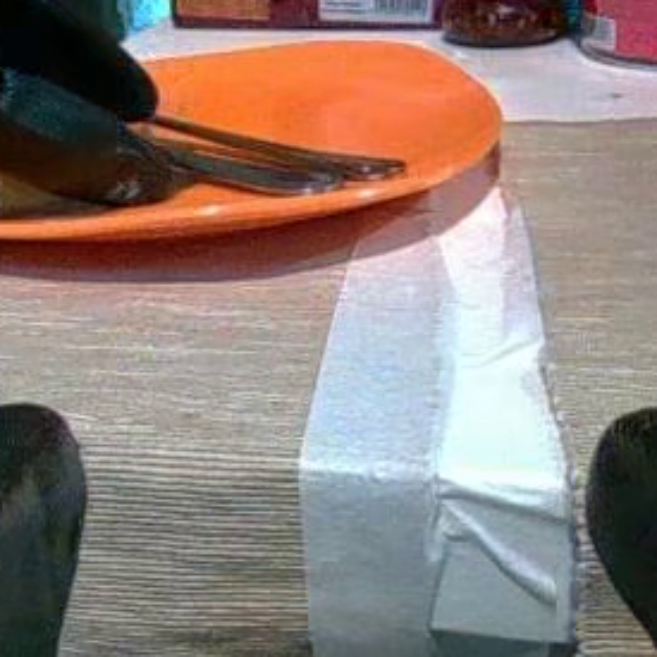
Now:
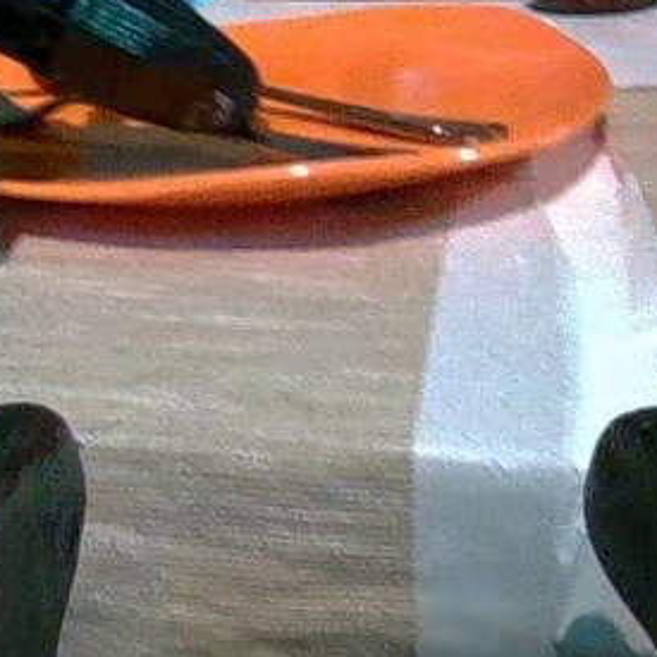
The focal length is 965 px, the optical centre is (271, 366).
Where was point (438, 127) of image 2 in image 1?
[341, 164]
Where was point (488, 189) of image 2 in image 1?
[386, 223]
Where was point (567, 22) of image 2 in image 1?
[476, 56]
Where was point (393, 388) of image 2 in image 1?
[286, 408]
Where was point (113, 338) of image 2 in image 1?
[37, 366]
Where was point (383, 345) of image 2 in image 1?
[279, 369]
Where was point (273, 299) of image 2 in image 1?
[185, 329]
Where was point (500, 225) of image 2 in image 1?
[394, 256]
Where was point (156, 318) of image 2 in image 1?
[77, 348]
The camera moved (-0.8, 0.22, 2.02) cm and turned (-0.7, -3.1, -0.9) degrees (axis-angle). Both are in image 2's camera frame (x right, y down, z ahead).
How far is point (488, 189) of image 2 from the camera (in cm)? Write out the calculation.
In image 1: (386, 223)
Lens distortion: small
With the camera's turn undone = (386, 223) rotated by (0.7, 3.1, 0.9) degrees = (442, 212)
Parallax in x = 442 - 488 = -46 px
Pixels from centre = 442 - 271 = 171 px
Depth = (focal length · move right - pixels from centre · move ahead) / parallax = (965 · (-0.8) - 171 · 2.02) / (-46) = (-772 - 345.42) / (-46) = -1117.42 / (-46) = 24.3 cm
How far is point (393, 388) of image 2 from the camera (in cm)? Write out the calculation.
In image 1: (286, 408)
Lens distortion: small
With the camera's turn undone = (286, 408) rotated by (0.7, 3.1, 0.9) degrees = (338, 397)
Parallax in x = 338 - 393 = -55 px
Pixels from centre = 338 - 271 = 67 px
Depth = (focal length · move right - pixels from centre · move ahead) / parallax = (965 · (-0.8) - 67 · 2.02) / (-55) = (-772 - 135.34) / (-55) = -907.34 / (-55) = 16.5 cm
